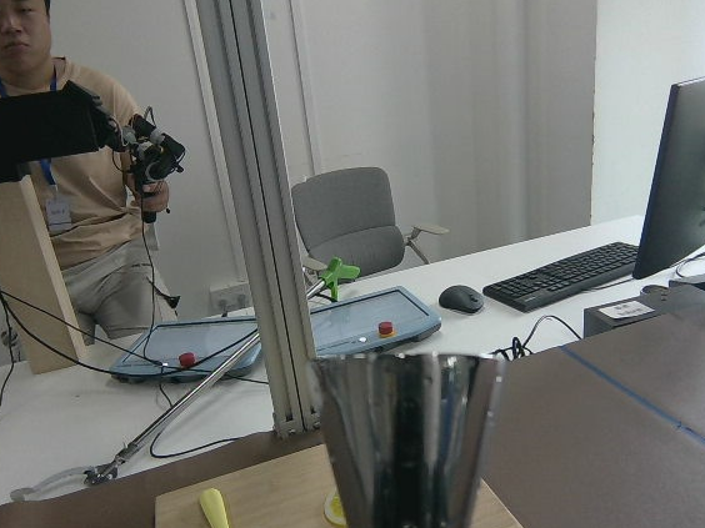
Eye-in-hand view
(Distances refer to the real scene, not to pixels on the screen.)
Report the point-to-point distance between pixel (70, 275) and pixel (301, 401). 106.4 cm.
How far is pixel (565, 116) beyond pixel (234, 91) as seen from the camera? 179.0 cm.
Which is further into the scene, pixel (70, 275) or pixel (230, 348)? Pixel (70, 275).
